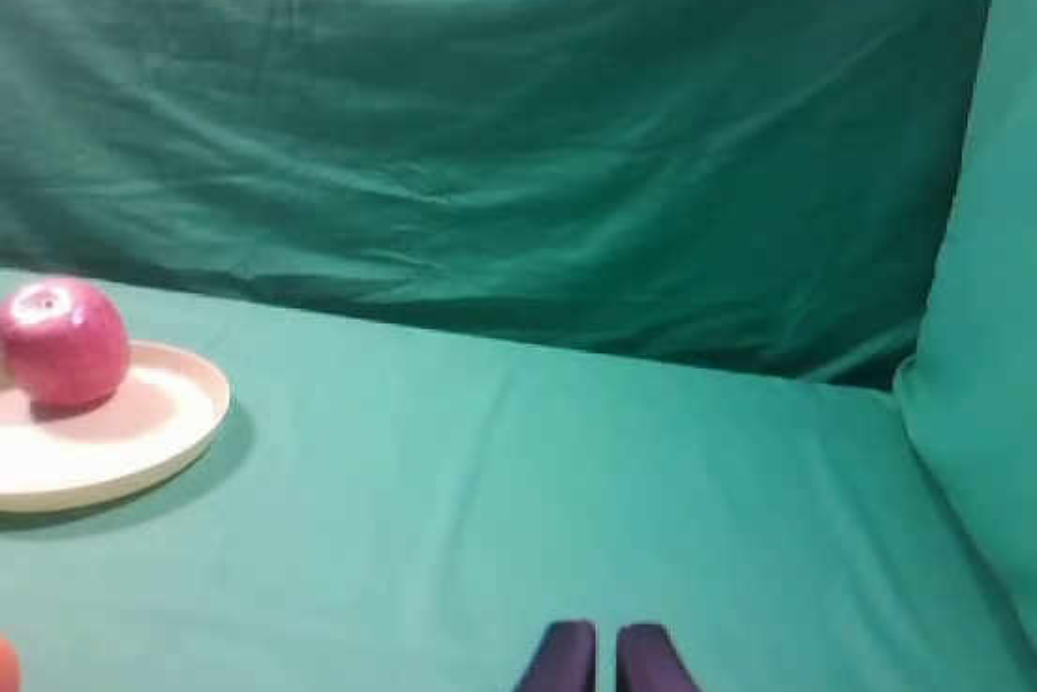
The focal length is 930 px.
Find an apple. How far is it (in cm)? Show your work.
Position in the image: (64, 339)
Opposite edges: (47, 278), (80, 407)
Span in pixels = √((80 - 47)² + (407 - 278)²) = 133 px
True span ≈ 8.5 cm
Distance from the camera = focal length × true span / span in pixels = 930 × 8.5 / 133 = 59.4 cm
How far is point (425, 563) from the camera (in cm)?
52.3
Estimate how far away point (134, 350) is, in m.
0.67
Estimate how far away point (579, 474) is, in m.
0.61
